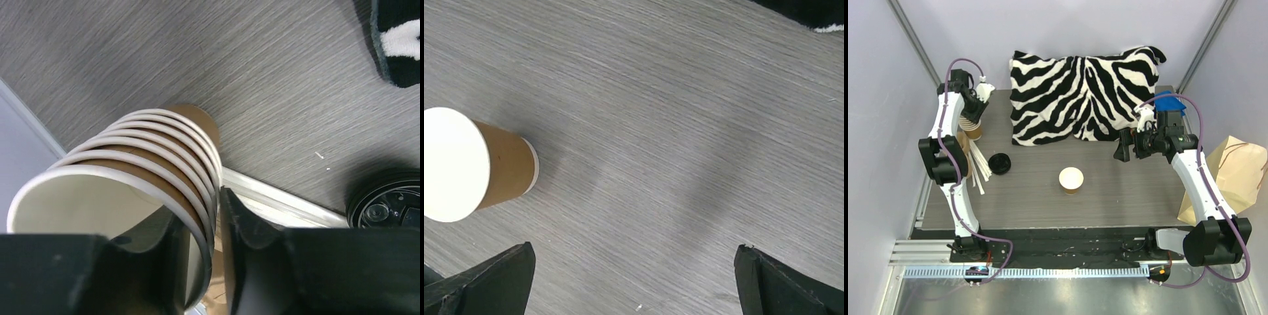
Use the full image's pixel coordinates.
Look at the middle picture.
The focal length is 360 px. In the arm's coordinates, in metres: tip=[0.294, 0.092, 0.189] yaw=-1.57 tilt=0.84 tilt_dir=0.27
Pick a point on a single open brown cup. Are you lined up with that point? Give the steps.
Single open brown cup: pixel (460, 167)
Going straight down, the gripper lands at: (693, 218)
Gap right in the image ≈ -0.165 m
Gap up in the image ≈ 0.041 m
Image right, in the arm's axes = (cos(yaw), sin(yaw)) = (cos(-1.57), sin(-1.57)) = (0.001, -1.000)
Image up, in the arm's axes = (-sin(yaw), cos(yaw)) = (1.000, 0.001)
Move = gap right × image right + gap up × image up = -0.165 × (0.001, -1.000) + 0.041 × (1.000, 0.001) = (0.041, 0.165) m
Target = tip + move = (0.294, 0.092) + (0.041, 0.165) = (0.335, 0.257) m
Distance to move = √(0.041² + 0.165²) = 0.170 m
Lined up (within 0.02 m)? 0.170 ≥ 0.02, so no
